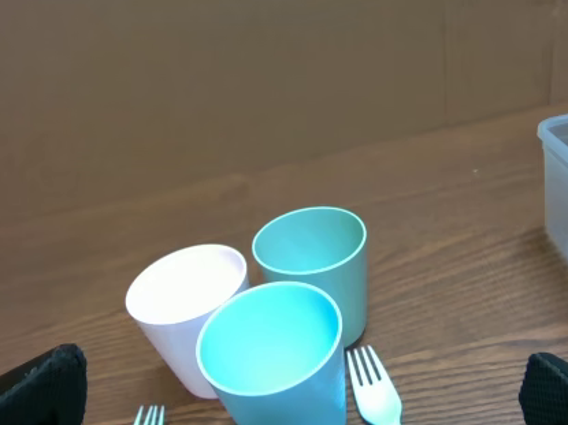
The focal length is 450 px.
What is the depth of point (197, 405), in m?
0.296
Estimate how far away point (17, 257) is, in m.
0.529
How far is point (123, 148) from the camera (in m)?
0.581
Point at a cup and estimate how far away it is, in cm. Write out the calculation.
Pixel: (184, 286)
Opposite edges: (166, 363), (200, 245)
Apparent span = sqrt((200 - 166)**2 + (363 - 245)**2) = 123 px
Real span ~ 7.8 cm
Distance = focal length * real span / apparent span = 450 * 7.8 / 123 = 28.5 cm
